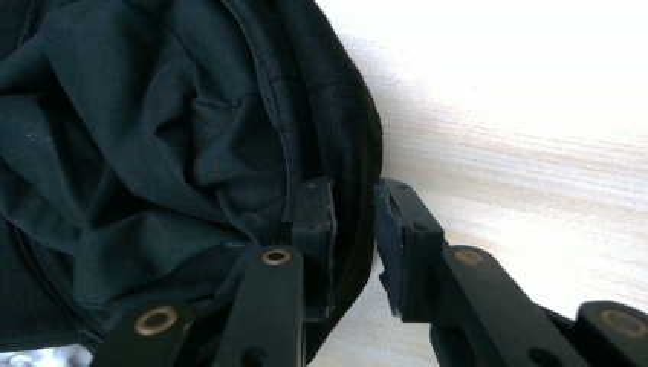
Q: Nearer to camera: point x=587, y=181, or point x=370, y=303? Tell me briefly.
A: Looks like point x=587, y=181.
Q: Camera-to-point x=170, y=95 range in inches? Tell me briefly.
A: Around 5.4 inches.
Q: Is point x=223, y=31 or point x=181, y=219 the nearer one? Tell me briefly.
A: point x=223, y=31
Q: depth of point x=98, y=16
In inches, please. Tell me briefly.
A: Looks like 5.4 inches.
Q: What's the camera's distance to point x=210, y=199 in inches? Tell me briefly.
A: 5.5 inches, roughly.
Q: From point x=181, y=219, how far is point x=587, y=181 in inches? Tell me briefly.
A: Just about 7.0 inches.
